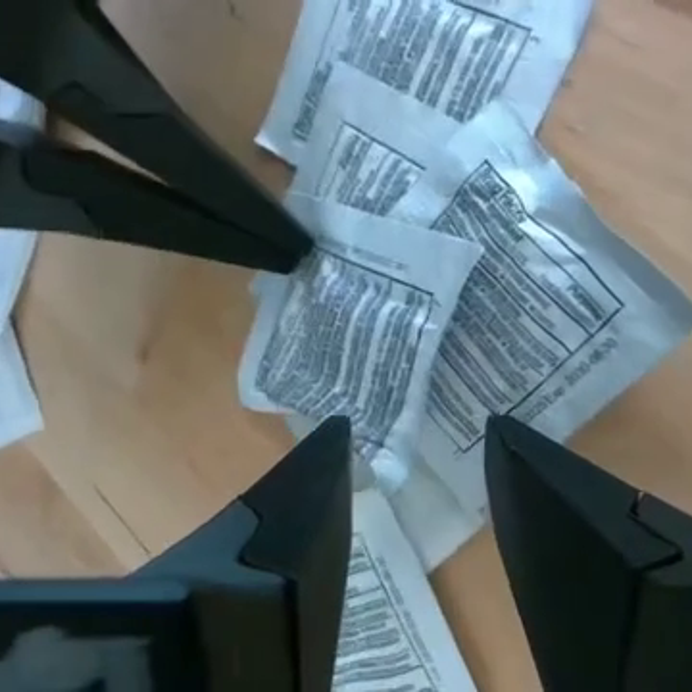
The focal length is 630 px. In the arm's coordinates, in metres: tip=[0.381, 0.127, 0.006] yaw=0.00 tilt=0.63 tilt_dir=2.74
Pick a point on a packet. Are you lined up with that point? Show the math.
Packet: pixel (371, 446)
Going straight down, the gripper lands at: (461, 439)
Offset right in the image ≈ -0.019 m
Offset up in the image ≈ -0.005 m
Image right, in the arm's axes = (cos(yaw), sin(yaw)) = (cos(0.00), sin(0.00)) = (1.000, 0.000)
Image up, in the arm's axes = (-sin(yaw), cos(yaw)) = (0.000, 1.000)
Move = offset right × image right + offset up × image up = -0.019 × (1.000, 0.000) + (-0.005) × (0.000, 1.000) = (-0.019, -0.005) m
Target = tip + move = (0.381, 0.127) + (-0.019, -0.005) = (0.362, 0.122) m
Distance to move = √((-0.019)² + (-0.005)²) = 0.01965 m
Lined up (within 0.02 m)? 0.01965 < 0.02, so yes
